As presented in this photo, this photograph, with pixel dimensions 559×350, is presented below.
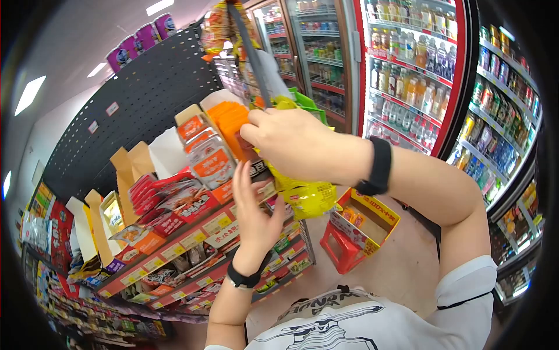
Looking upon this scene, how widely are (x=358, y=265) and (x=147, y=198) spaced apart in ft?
4.703

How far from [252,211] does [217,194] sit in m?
0.103

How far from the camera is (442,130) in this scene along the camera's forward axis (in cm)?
66.8

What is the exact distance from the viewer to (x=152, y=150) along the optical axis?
1.155 ft

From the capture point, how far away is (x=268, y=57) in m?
0.225

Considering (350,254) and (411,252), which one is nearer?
(350,254)

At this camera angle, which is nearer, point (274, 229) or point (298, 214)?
point (274, 229)

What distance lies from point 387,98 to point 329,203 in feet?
3.548

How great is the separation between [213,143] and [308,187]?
211mm

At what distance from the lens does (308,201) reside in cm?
37.8

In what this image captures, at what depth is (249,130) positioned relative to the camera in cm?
20.1

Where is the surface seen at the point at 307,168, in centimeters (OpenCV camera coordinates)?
(3.0, -0.6, 17.7)

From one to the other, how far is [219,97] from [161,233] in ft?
1.191

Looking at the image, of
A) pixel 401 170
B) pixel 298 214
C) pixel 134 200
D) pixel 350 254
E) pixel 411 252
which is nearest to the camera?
pixel 401 170

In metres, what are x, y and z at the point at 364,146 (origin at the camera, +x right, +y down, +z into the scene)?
(0.085, -0.026, 0.157)

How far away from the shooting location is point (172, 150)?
0.369 meters

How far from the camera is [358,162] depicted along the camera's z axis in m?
0.157

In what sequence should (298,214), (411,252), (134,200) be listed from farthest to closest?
(411,252)
(298,214)
(134,200)

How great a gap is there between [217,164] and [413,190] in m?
0.287

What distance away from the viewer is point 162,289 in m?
0.431

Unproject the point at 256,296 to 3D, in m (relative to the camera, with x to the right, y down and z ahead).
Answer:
(-0.154, 0.906, 1.093)

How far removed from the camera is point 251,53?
221mm
